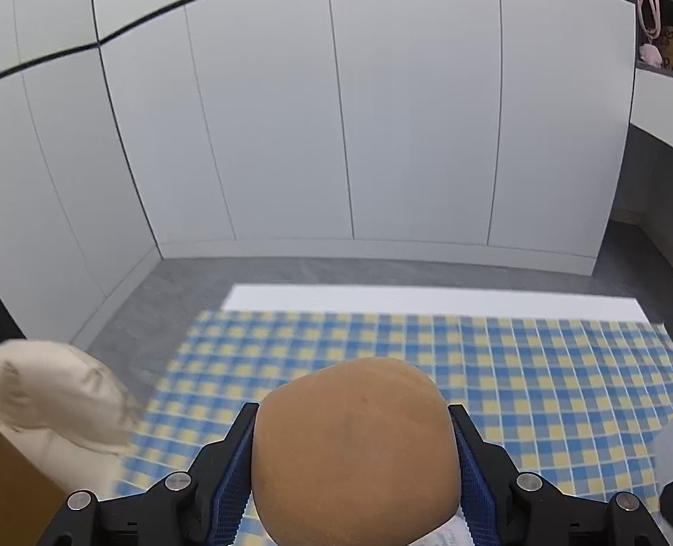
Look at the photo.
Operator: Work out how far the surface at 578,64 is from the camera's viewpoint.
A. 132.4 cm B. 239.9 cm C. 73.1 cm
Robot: C
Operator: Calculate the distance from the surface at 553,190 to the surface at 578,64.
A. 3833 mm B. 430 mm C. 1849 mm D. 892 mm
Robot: B
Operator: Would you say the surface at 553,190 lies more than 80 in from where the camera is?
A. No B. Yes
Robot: A
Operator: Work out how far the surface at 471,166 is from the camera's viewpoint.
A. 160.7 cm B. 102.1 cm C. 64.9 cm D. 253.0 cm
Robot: B
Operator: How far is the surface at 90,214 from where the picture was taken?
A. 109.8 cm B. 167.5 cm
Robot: A
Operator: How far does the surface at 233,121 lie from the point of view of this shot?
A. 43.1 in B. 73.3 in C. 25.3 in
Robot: A
